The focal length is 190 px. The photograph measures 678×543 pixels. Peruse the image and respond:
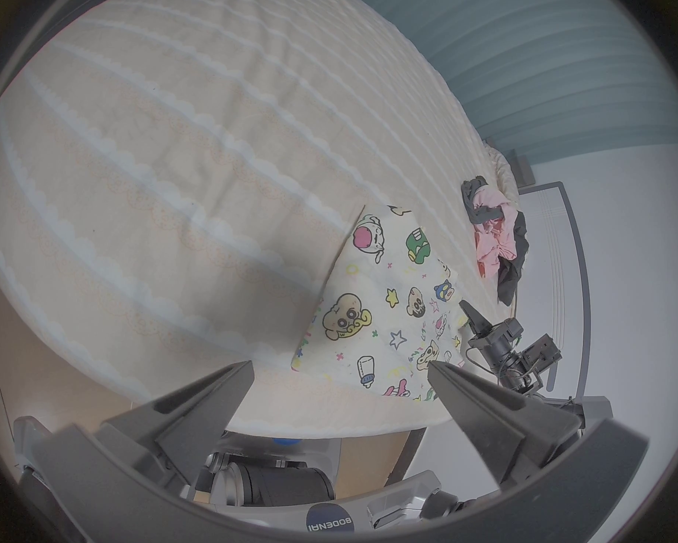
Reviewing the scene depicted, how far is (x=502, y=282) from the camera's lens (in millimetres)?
622

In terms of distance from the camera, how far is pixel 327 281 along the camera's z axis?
7.62 inches

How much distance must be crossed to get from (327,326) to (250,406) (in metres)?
0.105

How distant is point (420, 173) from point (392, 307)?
282 millimetres

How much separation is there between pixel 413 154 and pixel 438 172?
0.329 ft

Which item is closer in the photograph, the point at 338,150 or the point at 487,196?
the point at 338,150

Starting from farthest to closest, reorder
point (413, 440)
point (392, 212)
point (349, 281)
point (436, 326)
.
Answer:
point (413, 440) → point (436, 326) → point (392, 212) → point (349, 281)

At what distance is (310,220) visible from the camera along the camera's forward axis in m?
0.192

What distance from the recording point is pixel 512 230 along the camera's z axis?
0.556 m

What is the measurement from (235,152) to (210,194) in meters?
0.051

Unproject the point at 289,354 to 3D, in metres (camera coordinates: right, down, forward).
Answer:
(-0.046, 0.077, 0.168)

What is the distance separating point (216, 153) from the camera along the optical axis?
5.56 inches

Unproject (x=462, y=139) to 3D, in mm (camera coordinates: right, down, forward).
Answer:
(481, -513, 574)

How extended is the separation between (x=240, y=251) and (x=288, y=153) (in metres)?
0.118

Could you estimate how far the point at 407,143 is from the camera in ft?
1.046

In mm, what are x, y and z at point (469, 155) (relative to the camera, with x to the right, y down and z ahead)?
(512, -453, 591)

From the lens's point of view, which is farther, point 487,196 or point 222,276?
point 487,196

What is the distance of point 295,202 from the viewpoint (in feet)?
0.605

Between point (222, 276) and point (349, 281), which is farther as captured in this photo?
point (349, 281)

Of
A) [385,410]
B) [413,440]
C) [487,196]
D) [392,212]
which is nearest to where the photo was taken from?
[392,212]

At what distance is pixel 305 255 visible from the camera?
0.186 m

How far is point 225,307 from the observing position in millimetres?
140

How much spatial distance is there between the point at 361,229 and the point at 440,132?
0.501 metres
